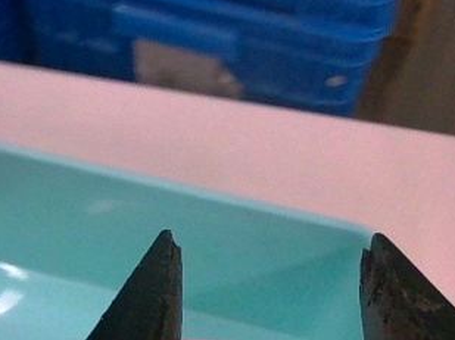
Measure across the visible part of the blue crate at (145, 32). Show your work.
Real size ~ 29.0 cm
Endpoints: (24, 6), (362, 80)
Size in the image = sqrt((362 - 24)**2 + (80 - 6)**2) = 346 px
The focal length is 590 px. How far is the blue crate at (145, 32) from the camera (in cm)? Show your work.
Distance = focal length * real size / size in the image = 590 * 29.0 / 346 = 49.5 cm
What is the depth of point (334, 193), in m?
0.39
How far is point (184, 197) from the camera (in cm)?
25.1
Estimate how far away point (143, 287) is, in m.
0.08
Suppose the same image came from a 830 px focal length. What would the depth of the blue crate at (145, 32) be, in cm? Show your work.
Distance = focal length * real size / size in the image = 830 * 29.0 / 346 = 69.6 cm
